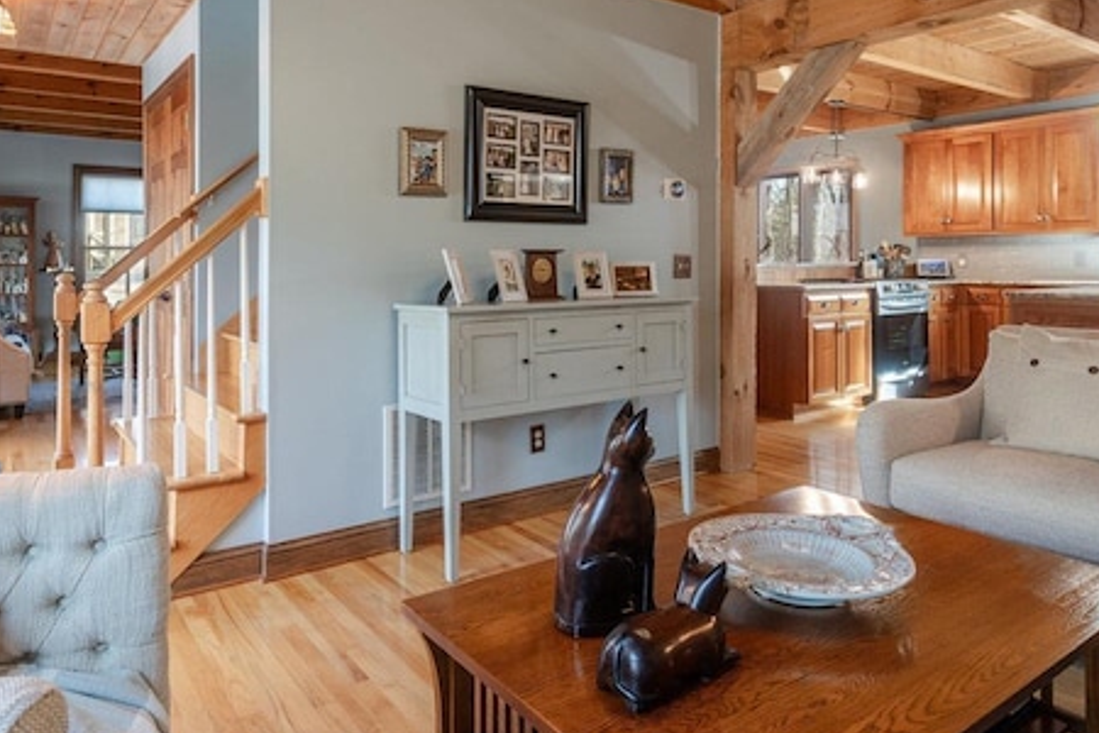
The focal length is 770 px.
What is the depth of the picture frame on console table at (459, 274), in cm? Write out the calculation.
Edge pixels: (454, 251), (455, 306)
Physical size ≈ 21.0 cm
Size in the image = sqrt((455 - 454)^2 + (306 - 251)^2) = 55 px
Depth = focal length * physical size / size in the image = 770 * 21.0 / 55 = 294.0 cm
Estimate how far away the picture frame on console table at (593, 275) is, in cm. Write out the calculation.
Edge pixels: (592, 252), (592, 299)
Physical size ≈ 20.9 cm
Size in the image = 299 - 252 = 47 px
Depth = focal length * physical size / size in the image = 770 * 20.9 / 47 = 342.4 cm
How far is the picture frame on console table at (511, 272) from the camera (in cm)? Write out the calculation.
Edge pixels: (505, 248), (512, 302)
Physical size ≈ 22.1 cm
Size in the image = sqrt((512 - 505)^2 + (302 - 248)^2) = 54 px
Depth = focal length * physical size / size in the image = 770 * 22.1 / 54 = 315.1 cm
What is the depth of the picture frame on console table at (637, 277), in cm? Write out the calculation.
Edge pixels: (612, 280), (657, 280)
Physical size ≈ 20.9 cm
Size in the image = 657 - 612 = 45 px
Depth = focal length * physical size / size in the image = 770 * 20.9 / 45 = 357.6 cm
